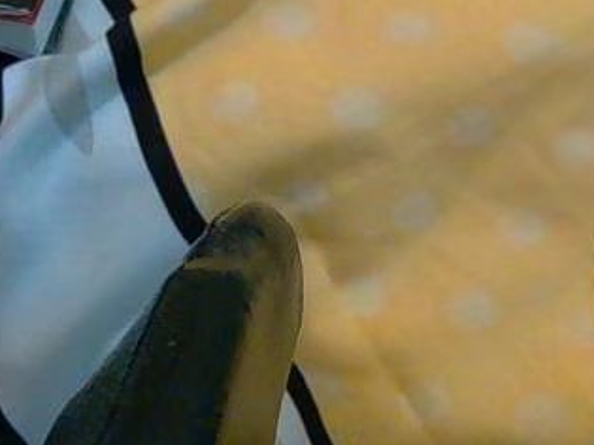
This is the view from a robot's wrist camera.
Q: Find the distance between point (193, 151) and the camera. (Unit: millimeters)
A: 184mm.
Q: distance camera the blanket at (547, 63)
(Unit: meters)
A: 0.184m.
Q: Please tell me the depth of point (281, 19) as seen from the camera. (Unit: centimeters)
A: 18.7cm.
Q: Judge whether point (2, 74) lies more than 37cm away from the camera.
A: No.
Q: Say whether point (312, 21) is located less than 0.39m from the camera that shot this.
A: Yes.
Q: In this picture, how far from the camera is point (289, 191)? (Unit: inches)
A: 7.3in.
